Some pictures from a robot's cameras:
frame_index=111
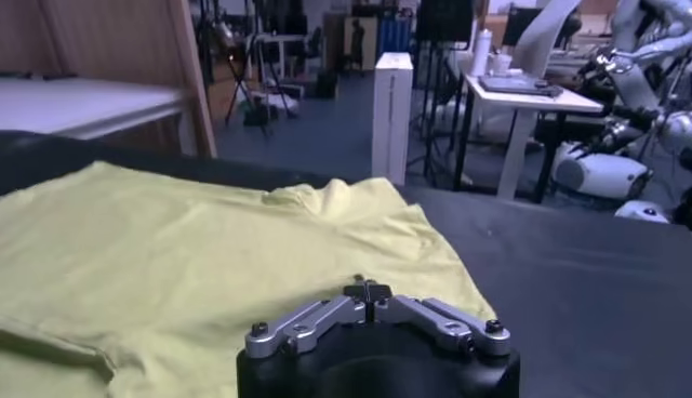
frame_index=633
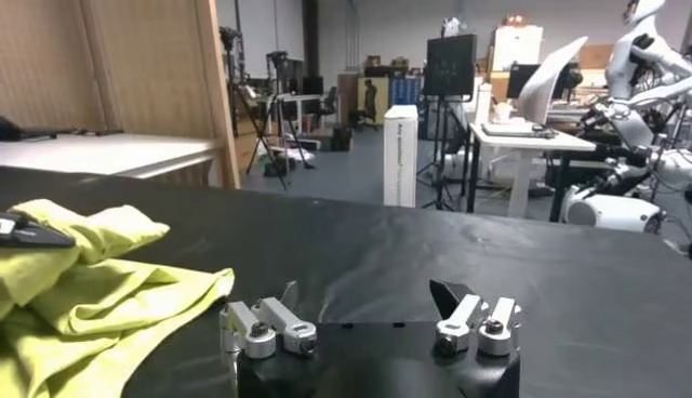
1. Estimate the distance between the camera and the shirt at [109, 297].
Close to 32.1 centimetres.
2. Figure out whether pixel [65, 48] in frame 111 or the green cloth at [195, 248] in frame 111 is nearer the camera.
The green cloth at [195, 248] in frame 111, it seems.
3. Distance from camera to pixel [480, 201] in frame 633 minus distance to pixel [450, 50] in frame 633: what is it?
Pixel [480, 201] in frame 633 is 97.9 centimetres farther back.
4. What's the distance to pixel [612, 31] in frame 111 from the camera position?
I'd estimate 223.3 centimetres.
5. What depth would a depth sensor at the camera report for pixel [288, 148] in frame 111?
Close to 314.1 centimetres.
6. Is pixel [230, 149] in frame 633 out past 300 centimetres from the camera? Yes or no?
No.
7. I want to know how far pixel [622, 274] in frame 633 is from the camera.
Its depth is about 41.0 centimetres.
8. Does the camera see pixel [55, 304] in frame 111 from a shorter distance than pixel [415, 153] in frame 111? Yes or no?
Yes.
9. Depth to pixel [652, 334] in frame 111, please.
Close to 29.1 centimetres.
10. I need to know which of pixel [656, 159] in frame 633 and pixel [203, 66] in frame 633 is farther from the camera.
Pixel [203, 66] in frame 633 is further.
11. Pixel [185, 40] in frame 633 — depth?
Its depth is about 155.7 centimetres.
